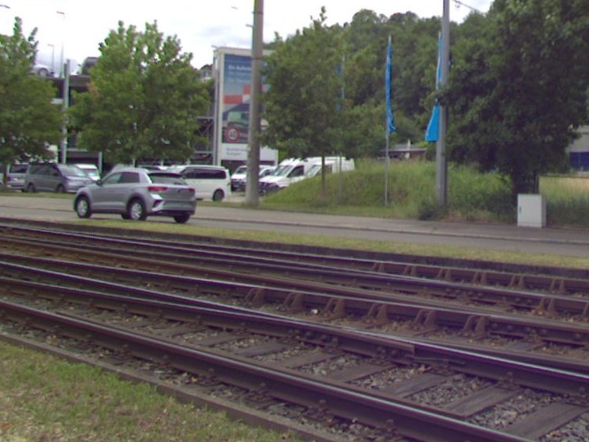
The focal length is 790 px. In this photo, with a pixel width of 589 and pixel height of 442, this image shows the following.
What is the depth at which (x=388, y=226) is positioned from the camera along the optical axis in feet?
81.3

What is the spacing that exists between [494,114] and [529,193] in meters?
2.87

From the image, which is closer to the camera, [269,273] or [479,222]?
[269,273]

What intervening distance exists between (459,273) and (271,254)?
153 inches

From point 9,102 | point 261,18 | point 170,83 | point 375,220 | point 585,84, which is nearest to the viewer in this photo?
point 585,84

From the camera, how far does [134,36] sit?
38.9 metres

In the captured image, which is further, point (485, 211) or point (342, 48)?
point (342, 48)

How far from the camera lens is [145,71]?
3968cm

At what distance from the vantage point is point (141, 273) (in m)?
12.9

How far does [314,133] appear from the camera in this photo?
3153 cm

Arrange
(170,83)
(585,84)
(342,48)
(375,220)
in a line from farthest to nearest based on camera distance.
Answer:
1. (170,83)
2. (342,48)
3. (375,220)
4. (585,84)

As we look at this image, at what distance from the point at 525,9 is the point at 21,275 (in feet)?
41.9

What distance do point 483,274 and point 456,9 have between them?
17008 mm

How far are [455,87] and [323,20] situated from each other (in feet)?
26.1

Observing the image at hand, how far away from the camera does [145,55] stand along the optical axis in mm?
39920

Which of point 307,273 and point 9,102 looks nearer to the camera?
point 307,273

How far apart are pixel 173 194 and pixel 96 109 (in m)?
16.8

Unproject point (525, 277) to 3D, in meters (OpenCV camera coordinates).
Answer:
(3.58, 0.86, 12.05)

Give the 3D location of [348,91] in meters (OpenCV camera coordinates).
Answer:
(2.12, -4.87, 30.52)

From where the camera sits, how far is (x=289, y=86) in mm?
30034

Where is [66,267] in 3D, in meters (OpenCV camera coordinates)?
(-3.34, 0.64, 12.61)

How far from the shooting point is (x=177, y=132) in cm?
3776

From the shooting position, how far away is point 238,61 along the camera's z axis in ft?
216
